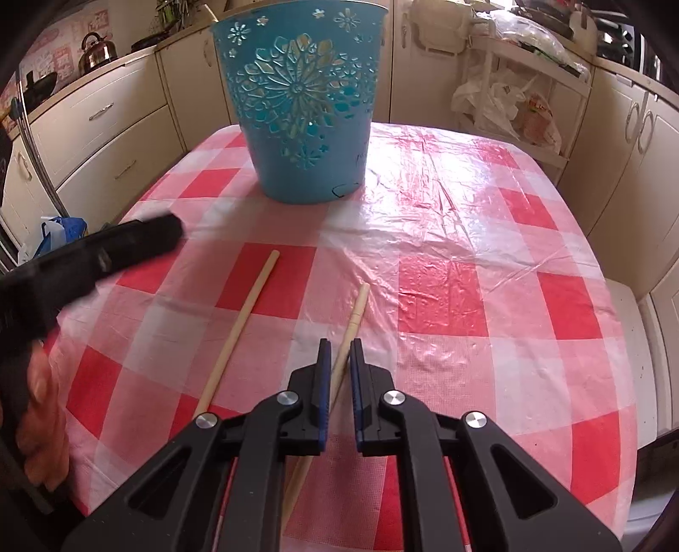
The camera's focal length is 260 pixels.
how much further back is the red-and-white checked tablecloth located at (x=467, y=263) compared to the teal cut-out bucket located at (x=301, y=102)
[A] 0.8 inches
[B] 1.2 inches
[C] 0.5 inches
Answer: B
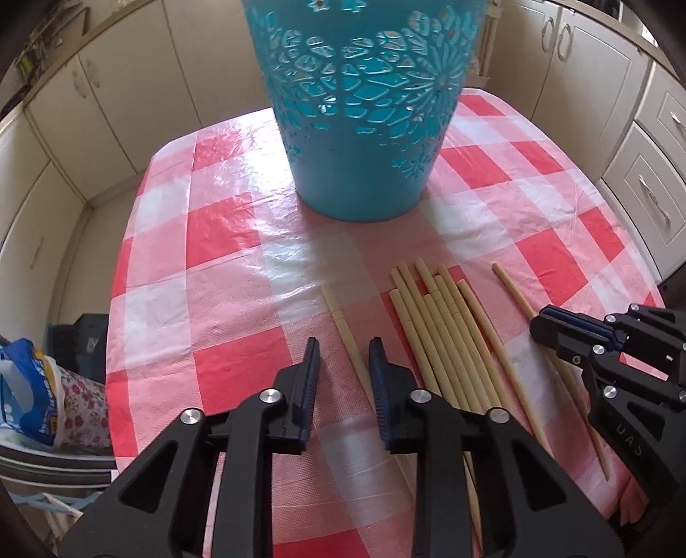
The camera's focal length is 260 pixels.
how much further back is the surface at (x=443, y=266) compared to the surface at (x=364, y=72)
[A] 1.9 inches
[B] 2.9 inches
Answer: B
